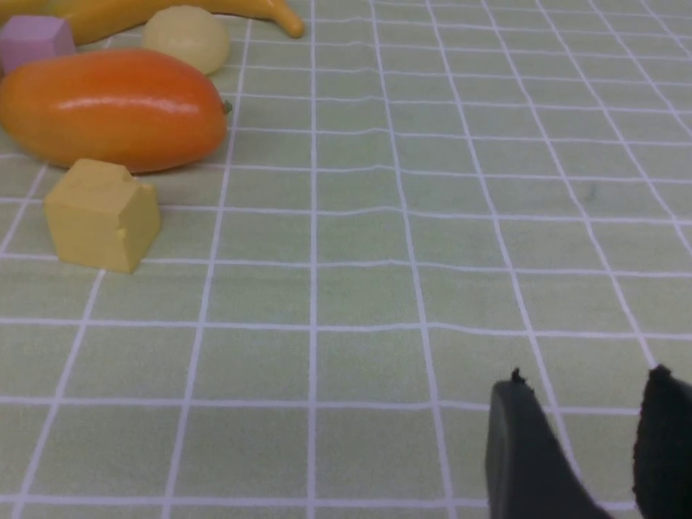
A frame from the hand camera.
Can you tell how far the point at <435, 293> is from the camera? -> Around 29.7 cm.
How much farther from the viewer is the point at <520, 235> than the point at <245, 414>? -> 9.0 cm.
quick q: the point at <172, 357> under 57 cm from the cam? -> Yep.
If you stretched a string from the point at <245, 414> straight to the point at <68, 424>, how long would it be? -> Estimated: 6.4 cm.
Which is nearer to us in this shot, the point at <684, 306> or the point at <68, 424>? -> The point at <68, 424> is nearer.
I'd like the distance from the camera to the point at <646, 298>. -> It's 30.4 cm away.
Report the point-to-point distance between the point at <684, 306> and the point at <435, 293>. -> Somewhere around 11.3 cm.
